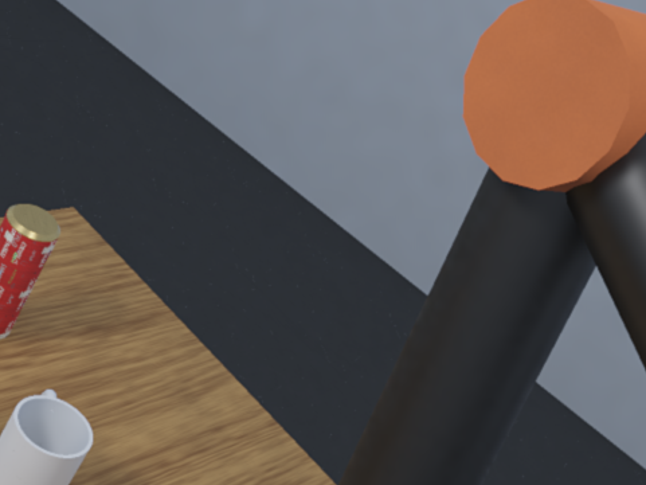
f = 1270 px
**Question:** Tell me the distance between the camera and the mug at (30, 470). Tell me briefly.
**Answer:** Approximately 101.0 cm.

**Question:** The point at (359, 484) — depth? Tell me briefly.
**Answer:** Roughly 43.6 cm.

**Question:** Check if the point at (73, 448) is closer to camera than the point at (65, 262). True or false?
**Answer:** True.

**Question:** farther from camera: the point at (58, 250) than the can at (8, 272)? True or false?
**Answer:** True.

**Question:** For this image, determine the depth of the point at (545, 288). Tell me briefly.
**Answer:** Somewhere near 39.9 cm.

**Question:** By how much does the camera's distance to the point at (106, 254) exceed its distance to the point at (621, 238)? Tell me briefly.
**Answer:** It's 106.2 cm deeper.

